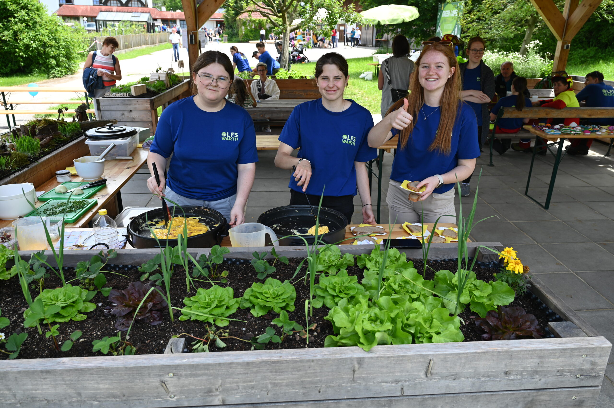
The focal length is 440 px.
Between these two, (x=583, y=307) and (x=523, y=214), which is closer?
(x=583, y=307)

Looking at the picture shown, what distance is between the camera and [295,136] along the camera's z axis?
2.41 metres

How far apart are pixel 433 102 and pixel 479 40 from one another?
11.9 feet

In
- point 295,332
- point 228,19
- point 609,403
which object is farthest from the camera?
point 228,19

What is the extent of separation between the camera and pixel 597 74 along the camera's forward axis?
722cm

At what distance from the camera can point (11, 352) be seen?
48.0 inches

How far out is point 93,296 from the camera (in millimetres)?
1510

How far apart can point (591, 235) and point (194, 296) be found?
14.2 ft

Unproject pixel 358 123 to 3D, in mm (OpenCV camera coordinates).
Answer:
(279, -438, 2357)

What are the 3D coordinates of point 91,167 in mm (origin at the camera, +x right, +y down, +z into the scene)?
(-1482, -249, 3004)

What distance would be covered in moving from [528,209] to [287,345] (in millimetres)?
4601

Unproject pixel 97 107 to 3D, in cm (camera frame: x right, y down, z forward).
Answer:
(-317, -145, 659)

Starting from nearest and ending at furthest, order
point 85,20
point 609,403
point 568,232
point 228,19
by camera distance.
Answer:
point 609,403, point 568,232, point 228,19, point 85,20

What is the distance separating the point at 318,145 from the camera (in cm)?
235

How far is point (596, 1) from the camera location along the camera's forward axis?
7223 mm

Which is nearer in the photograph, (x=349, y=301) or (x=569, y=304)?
(x=349, y=301)

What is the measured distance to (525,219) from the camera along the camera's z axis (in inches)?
187

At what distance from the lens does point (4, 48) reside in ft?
50.4

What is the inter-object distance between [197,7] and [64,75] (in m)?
12.8

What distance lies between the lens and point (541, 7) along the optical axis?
7758 mm

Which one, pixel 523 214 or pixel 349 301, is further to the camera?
pixel 523 214

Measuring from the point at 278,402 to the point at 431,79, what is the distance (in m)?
1.73

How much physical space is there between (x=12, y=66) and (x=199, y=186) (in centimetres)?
1752
